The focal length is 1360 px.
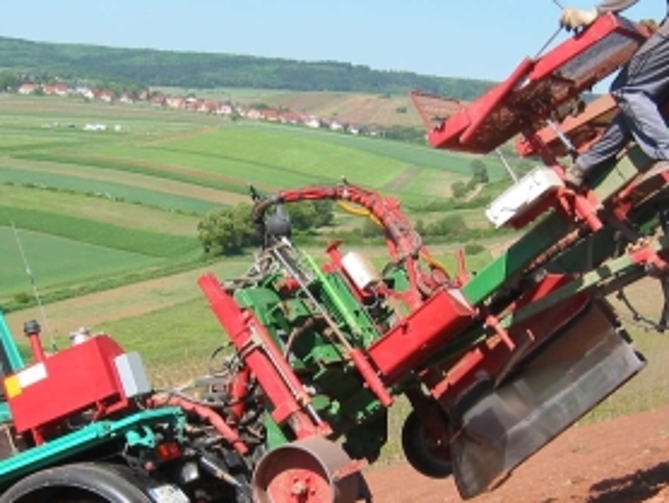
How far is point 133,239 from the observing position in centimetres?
4595

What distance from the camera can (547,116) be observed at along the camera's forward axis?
750 cm

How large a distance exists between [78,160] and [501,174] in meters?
53.7

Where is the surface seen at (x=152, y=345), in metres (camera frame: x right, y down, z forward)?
(-3.96, 2.05, 29.60)

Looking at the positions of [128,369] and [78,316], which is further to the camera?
[78,316]

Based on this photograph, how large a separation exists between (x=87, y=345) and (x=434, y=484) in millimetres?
7649

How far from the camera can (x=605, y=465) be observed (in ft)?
34.6

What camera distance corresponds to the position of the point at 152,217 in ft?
161

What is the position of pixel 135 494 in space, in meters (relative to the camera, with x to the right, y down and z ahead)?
(-1.01, 1.24, 6.87)

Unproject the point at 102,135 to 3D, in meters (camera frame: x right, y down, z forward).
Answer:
(-11.83, -5.85, 69.82)

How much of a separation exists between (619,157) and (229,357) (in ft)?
8.14

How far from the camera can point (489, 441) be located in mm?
7993

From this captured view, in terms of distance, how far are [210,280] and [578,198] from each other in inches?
82.8

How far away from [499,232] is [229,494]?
2157mm

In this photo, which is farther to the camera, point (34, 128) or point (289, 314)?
point (34, 128)

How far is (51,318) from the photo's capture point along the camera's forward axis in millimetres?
34252

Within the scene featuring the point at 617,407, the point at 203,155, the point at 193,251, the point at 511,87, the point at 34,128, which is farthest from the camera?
the point at 34,128

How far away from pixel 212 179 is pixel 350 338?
47145mm

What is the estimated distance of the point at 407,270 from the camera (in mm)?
8159

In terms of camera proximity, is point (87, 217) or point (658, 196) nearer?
point (658, 196)

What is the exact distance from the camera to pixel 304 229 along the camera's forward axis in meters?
8.77

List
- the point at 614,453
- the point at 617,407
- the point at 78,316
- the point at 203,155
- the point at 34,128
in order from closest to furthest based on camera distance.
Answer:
the point at 614,453 → the point at 617,407 → the point at 78,316 → the point at 203,155 → the point at 34,128

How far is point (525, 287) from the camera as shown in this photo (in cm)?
788
